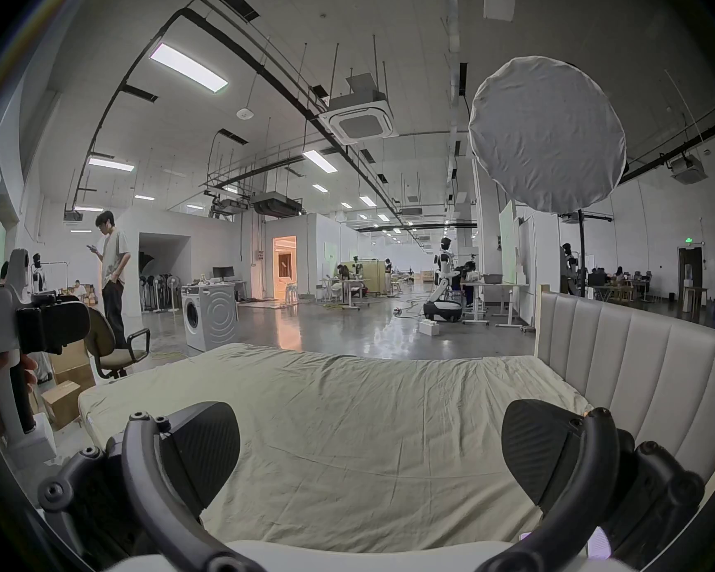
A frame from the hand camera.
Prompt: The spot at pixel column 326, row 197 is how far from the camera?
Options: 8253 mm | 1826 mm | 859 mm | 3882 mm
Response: 8253 mm

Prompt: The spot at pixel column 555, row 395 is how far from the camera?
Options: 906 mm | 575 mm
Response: 575 mm

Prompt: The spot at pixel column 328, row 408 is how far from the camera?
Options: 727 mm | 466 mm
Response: 727 mm

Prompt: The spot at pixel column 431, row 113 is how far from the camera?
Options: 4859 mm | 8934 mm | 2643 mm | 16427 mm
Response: 4859 mm

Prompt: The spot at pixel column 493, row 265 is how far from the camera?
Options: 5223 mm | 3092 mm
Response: 5223 mm

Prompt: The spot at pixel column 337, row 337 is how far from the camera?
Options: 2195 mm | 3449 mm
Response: 3449 mm

